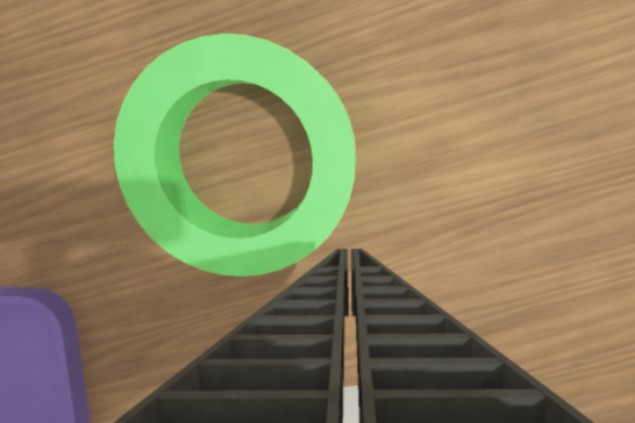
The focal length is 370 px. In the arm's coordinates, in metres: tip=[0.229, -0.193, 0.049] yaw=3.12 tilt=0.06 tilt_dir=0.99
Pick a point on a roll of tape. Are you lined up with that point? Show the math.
Roll of tape: pixel (165, 180)
Going straight down, the gripper lands at: (353, 220)
Offset right in the picture ≈ -0.093 m
Offset up in the picture ≈ 0.025 m
Picture right, in the arm's axes = (cos(yaw), sin(yaw)) = (cos(3.12), sin(3.12)) = (-1.000, 0.022)
Picture up, in the arm's axes = (-sin(yaw), cos(yaw)) = (-0.022, -1.000)
Move = offset right * picture right + offset up * picture up = -0.093 * (-1.000, 0.022) + 0.025 * (-0.022, -1.000) = (0.092, -0.027) m
New position = tip + move = (0.229, -0.193) + (0.092, -0.027) = (0.321, -0.220) m
Distance to move = sqrt(0.092^2 + (-0.027)^2) = 0.096 m
Lined up (within 0.02 m)? 0.096 >= 0.02, so no
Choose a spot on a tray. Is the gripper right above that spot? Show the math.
Tray: pixel (27, 373)
Going straight down, the gripper lands at: (353, 220)
Offset right in the picture ≈ -0.198 m
Offset up in the picture ≈ -0.097 m
Picture right, in the arm's axes = (cos(yaw), sin(yaw)) = (cos(3.12), sin(3.12)) = (-1.000, 0.022)
Picture up, in the arm's axes = (-sin(yaw), cos(yaw)) = (-0.022, -1.000)
Move = offset right * picture right + offset up * picture up = -0.198 * (-1.000, 0.022) + (-0.097) * (-0.022, -1.000) = (0.200, 0.093) m
New position = tip + move = (0.229, -0.193) + (0.200, 0.093) = (0.429, -0.100) m
Distance to move = sqrt(0.200^2 + 0.093^2) = 0.221 m
Lined up (within 0.02 m)? 0.221 >= 0.02, so no
